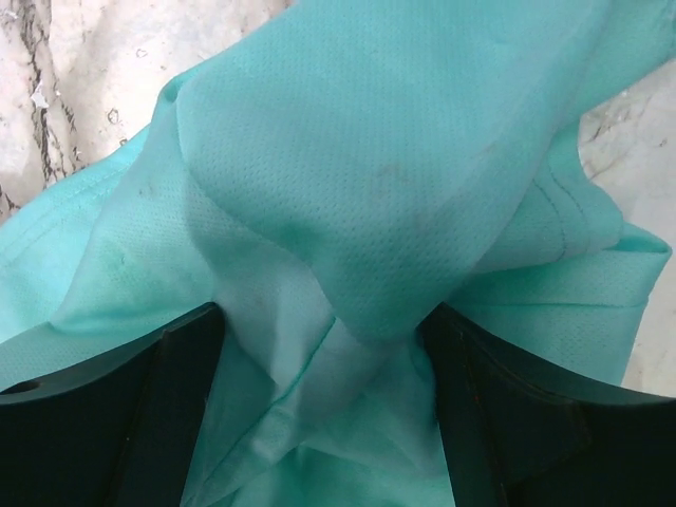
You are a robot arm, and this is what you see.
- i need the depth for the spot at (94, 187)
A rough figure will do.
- 6 inches
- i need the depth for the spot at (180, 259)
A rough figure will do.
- 5 inches
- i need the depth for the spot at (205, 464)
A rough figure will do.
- 5 inches
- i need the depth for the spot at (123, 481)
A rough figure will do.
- 3 inches
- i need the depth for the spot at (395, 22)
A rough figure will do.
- 4 inches
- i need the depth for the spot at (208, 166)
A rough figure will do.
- 4 inches
